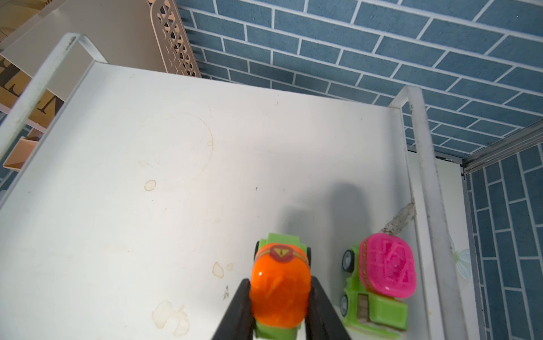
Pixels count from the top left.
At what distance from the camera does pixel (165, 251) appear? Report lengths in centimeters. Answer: Around 13.1 cm.
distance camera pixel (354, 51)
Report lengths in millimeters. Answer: Around 414 mm.
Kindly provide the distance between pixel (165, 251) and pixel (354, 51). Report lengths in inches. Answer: Around 19.0 in.
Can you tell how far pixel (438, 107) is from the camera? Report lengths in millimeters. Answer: Around 453 mm.
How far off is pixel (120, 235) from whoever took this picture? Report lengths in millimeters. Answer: Around 132 mm.
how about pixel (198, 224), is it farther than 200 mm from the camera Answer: Nope.
